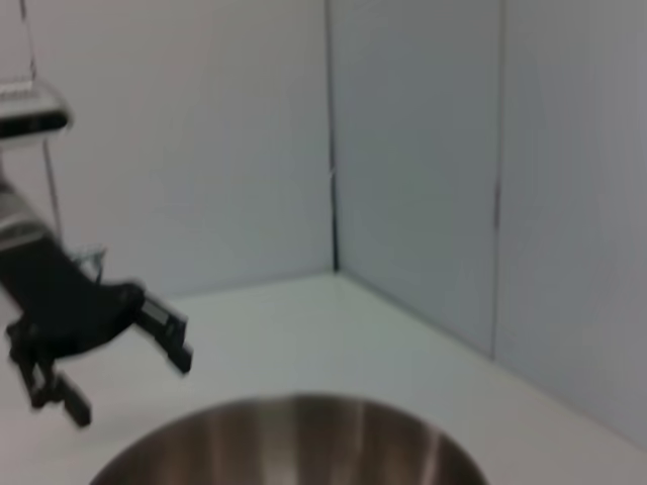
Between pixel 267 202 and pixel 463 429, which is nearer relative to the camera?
pixel 463 429

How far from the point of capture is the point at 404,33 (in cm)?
71.2

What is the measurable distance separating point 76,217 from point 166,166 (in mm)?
132

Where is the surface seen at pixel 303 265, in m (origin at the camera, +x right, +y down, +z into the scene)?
(-0.042, 0.033, 0.957)

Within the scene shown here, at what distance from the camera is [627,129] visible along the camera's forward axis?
18.61 inches

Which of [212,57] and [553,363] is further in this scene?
[212,57]

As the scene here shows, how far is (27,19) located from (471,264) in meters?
0.584

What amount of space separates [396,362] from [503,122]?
27.2 cm

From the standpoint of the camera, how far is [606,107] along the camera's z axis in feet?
1.595

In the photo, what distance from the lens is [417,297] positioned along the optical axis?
782 millimetres

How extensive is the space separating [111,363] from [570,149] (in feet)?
1.684

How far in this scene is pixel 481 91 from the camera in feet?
2.005

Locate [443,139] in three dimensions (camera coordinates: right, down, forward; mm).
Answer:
(125, -116, 681)

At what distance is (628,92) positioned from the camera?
46.7cm

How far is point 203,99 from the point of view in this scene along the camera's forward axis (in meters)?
0.829

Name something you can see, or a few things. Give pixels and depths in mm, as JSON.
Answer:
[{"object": "bowl", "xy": [294, 435], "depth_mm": 421}]

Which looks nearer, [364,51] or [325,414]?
[325,414]

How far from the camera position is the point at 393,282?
830mm
